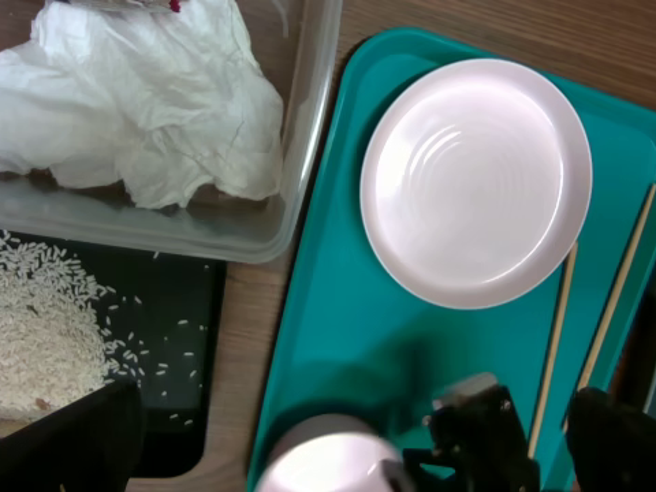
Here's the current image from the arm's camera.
Pixel <219, 51> vs pixel <473, 271>: is the first one nearer the camera? True or false?
True.
Pixel <142, 29> vs pixel <90, 448>: is the first one nearer the camera? True or false?
False.
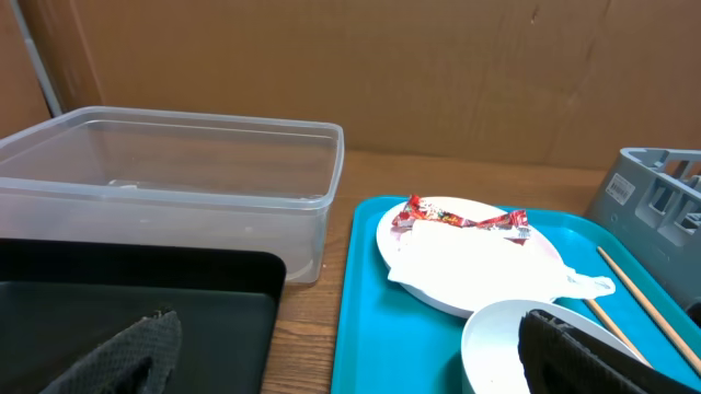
Pixel <526, 94> vs pixel <406, 277>: is the first one nearer the camera? True or false?
False.
Pixel <340, 197> vs pixel <482, 149>: is the first one nearer the camera? True or false?
True.
